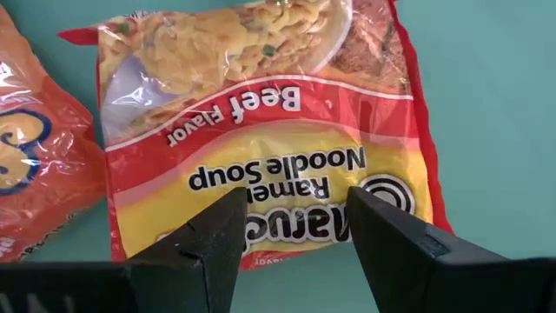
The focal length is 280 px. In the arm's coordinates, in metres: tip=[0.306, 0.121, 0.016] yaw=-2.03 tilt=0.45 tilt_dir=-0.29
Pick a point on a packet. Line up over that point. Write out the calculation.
Packet: at (261, 94)
Where the gripper would land: (303, 204)
Gap right in the picture ≈ -0.015 m
Gap up in the picture ≈ 0.039 m
Picture right, in the arm's axes = (cos(yaw), sin(yaw)) = (cos(-2.03), sin(-2.03)) = (-0.443, -0.896)
Picture up, in the arm's axes = (-sin(yaw), cos(yaw)) = (0.896, -0.443)
Move = gap right × picture right + gap up × picture up = -0.015 × (-0.443, -0.896) + 0.039 × (0.896, -0.443) = (0.042, -0.004) m
Goal = tip + move = (0.306, 0.121) + (0.042, -0.004) = (0.348, 0.117) m
Length of the move = √(0.042² + (-0.004)²) = 0.042 m
Already lined up (within 0.02 m)? 0.042 ≥ 0.02, so no
